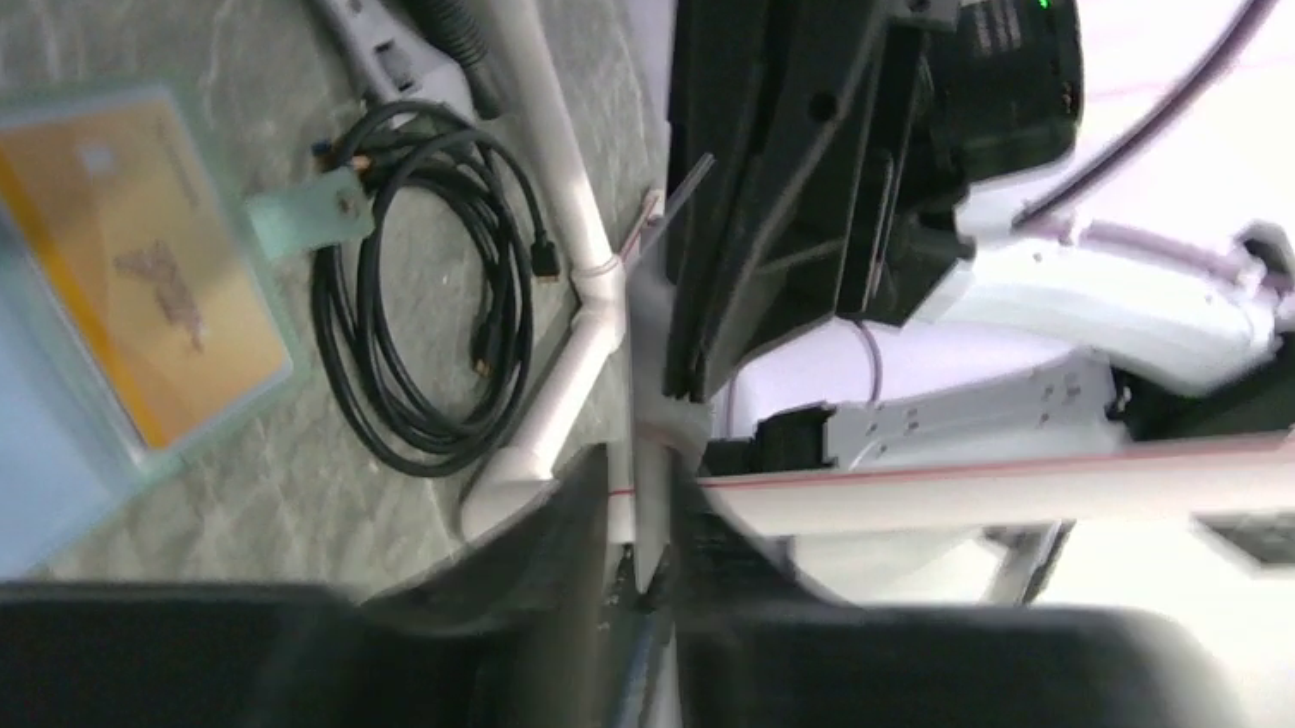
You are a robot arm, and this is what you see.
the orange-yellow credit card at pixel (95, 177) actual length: 0.087 meters.
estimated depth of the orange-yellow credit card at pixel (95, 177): 0.189 meters.
